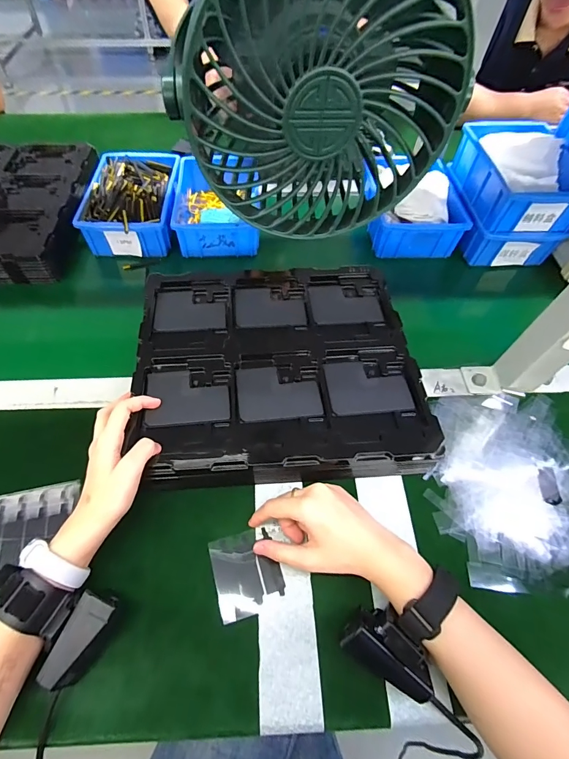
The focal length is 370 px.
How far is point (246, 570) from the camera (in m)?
0.349
